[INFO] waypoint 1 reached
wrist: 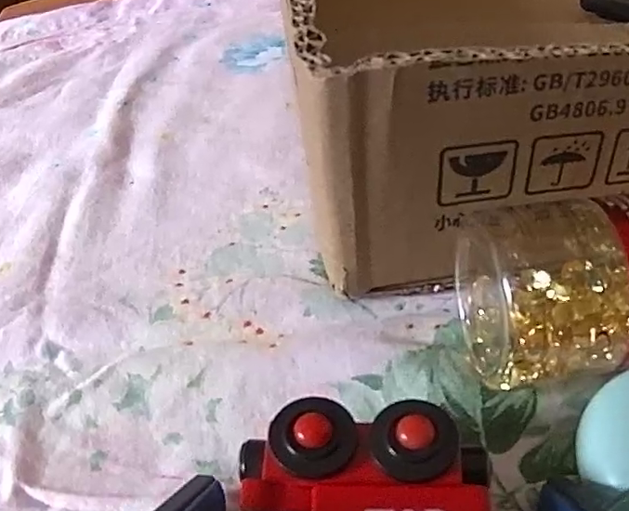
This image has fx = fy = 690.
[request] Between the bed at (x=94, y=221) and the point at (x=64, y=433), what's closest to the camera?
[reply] point at (x=64, y=433)
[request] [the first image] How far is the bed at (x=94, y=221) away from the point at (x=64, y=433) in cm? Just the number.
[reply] 8.5
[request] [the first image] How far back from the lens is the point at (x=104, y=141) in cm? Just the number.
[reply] 26.7
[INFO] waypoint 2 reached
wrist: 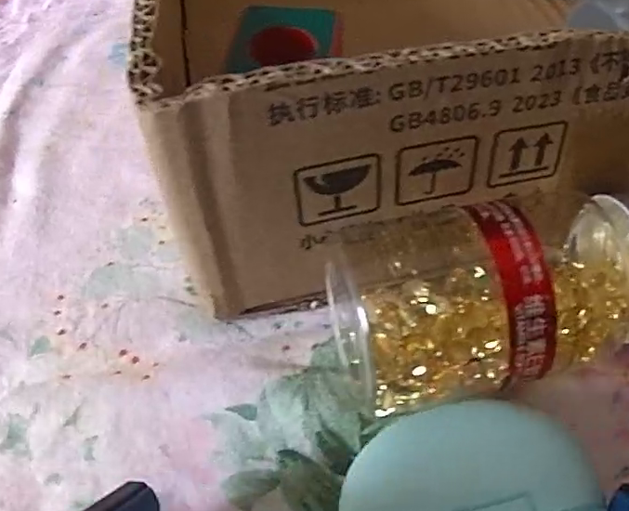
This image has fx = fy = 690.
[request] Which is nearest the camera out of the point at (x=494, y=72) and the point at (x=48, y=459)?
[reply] point at (x=494, y=72)
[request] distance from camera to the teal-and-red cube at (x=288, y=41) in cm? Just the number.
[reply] 17.1
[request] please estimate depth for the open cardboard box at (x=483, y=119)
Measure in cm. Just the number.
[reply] 15.2
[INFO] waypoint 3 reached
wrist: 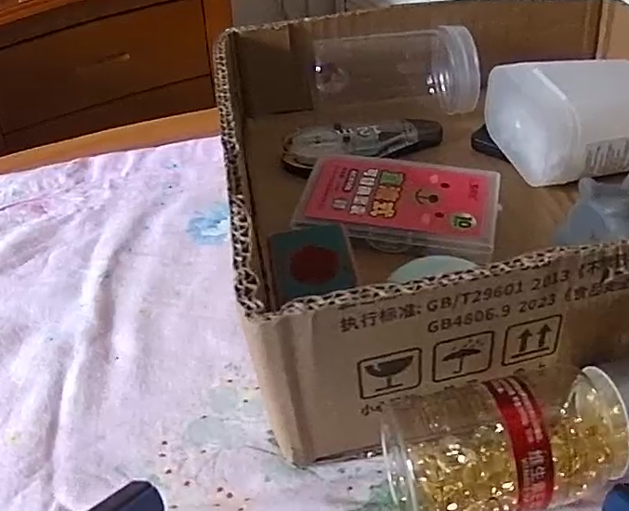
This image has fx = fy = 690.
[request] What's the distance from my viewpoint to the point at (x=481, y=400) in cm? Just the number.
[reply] 19.9
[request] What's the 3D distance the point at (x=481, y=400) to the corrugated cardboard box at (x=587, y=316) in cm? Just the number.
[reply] 4.8
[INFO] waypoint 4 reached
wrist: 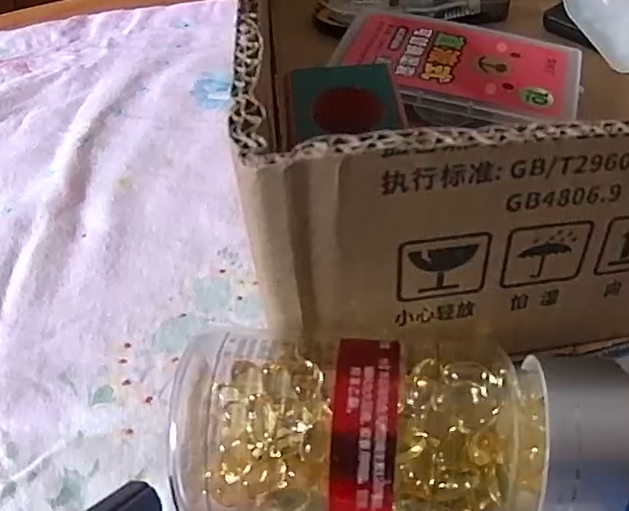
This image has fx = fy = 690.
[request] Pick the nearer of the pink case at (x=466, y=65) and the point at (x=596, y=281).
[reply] point at (x=596, y=281)
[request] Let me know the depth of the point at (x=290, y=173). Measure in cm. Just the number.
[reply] 12.3
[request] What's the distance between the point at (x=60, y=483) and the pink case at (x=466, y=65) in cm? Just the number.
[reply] 18.4
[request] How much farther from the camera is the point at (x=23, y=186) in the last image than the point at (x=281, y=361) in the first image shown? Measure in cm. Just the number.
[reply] 6.4
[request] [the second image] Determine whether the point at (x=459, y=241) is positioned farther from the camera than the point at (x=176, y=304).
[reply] no
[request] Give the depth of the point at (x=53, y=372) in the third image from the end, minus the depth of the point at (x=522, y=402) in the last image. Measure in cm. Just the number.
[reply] 5.4
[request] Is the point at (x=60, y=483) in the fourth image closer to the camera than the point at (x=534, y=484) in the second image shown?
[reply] no
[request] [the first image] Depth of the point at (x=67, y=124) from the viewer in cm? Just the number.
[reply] 27.9
